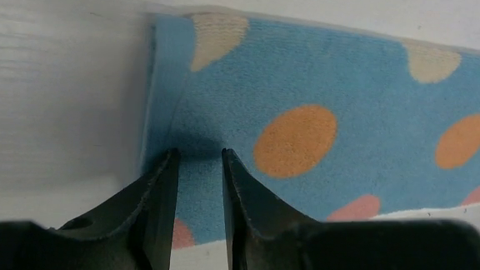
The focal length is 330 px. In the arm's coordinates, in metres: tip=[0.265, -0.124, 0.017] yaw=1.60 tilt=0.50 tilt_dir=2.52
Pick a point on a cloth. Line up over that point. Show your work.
Cloth: at (322, 88)
Where the gripper would land: (197, 147)
Gap right in the picture ≈ 0.066 m
Gap up in the picture ≈ 0.021 m
Picture right, in the arm's axes = (cos(yaw), sin(yaw)) = (cos(1.60), sin(1.60)) = (-0.029, 1.000)
Picture up, in the arm's axes = (-sin(yaw), cos(yaw)) = (-1.000, -0.029)
Move = gap right × picture right + gap up × picture up = 0.066 × (-0.029, 1.000) + 0.021 × (-1.000, -0.029) = (-0.023, 0.065) m
Target = tip + move = (0.265, -0.124) + (-0.023, 0.065) = (0.242, -0.059) m
Length of the move = √((-0.023)² + 0.065²) = 0.069 m
Lined up to begin with (within 0.02 m)? 0.069 ≥ 0.02, so no
